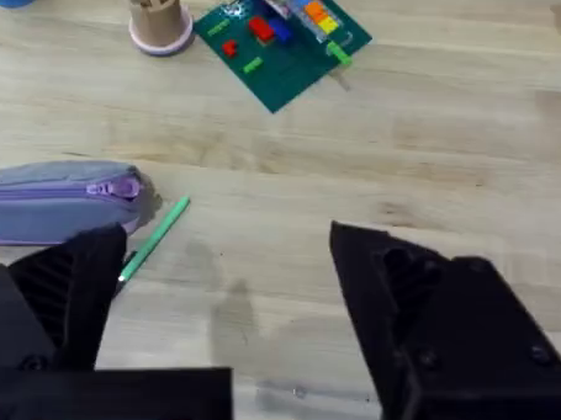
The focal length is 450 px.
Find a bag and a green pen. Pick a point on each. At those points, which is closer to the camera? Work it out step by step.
Bag: at (28, 205), depth: about 43.2 cm
Green pen: at (179, 207), depth: about 49.8 cm
Depths: 43.2 < 49.8
Closer to the camera: bag
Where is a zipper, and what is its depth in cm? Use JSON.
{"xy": [118, 190], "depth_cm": 42.6}
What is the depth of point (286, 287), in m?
0.47
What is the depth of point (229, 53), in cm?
54.5
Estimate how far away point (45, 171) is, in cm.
44.8
